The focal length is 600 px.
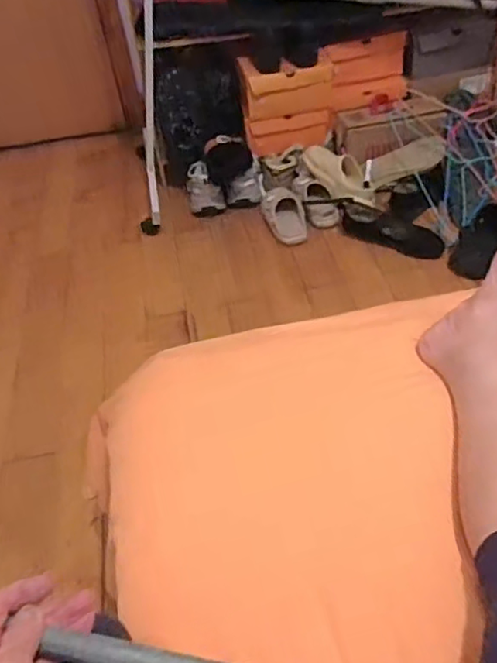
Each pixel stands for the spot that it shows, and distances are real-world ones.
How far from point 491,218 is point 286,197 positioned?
47.5 cm

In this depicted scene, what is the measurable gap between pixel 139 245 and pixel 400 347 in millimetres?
882

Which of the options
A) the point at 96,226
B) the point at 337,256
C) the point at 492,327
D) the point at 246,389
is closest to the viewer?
the point at 492,327

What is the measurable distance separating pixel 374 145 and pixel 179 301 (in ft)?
2.12

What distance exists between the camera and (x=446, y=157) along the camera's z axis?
4.736 ft

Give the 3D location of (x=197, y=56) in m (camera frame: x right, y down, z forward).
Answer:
(-0.132, -0.712, 1.522)

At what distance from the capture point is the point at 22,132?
6.651 feet

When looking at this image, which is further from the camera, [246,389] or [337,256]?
[337,256]

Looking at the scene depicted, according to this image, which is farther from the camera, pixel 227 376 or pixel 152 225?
pixel 152 225

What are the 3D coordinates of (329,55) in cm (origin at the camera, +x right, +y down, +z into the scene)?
(20.6, -70.2, 149.0)

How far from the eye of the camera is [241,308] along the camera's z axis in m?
1.29

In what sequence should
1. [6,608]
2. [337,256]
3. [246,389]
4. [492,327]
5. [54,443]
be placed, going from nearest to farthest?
1. [6,608]
2. [492,327]
3. [246,389]
4. [54,443]
5. [337,256]

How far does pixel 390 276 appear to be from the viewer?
1.32 m

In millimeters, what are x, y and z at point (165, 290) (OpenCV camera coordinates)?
(-190, -93, 1361)

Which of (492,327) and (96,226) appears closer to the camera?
(492,327)

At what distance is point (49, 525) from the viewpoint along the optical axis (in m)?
1.01

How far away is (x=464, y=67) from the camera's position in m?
1.55

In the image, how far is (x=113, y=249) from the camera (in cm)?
152.2

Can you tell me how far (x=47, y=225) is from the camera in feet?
5.54

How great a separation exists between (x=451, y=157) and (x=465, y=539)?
1097 millimetres

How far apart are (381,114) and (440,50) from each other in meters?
0.24

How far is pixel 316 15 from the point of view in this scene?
4.852ft

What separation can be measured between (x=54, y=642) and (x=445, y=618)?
1.212 feet
